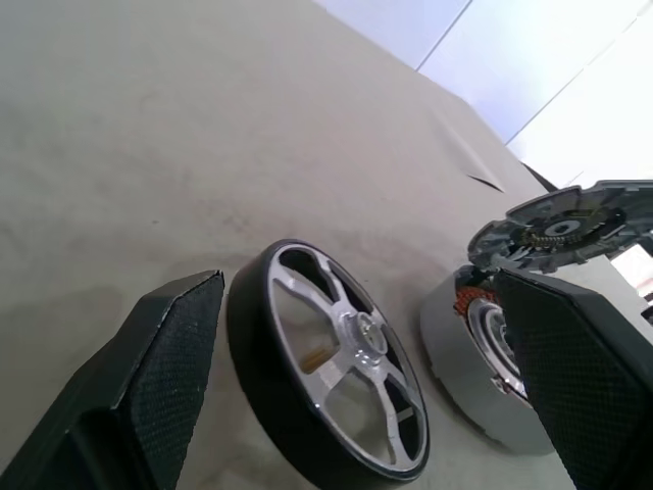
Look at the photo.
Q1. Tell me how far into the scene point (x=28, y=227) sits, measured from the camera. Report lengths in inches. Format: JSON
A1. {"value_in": 5}

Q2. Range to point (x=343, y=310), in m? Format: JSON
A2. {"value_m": 0.14}

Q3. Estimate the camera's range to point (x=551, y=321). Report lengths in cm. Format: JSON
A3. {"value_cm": 8}

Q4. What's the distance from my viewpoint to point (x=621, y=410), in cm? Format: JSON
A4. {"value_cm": 6}

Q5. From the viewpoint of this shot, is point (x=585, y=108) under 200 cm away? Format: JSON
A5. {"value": true}

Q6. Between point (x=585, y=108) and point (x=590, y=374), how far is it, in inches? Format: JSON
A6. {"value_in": 44}

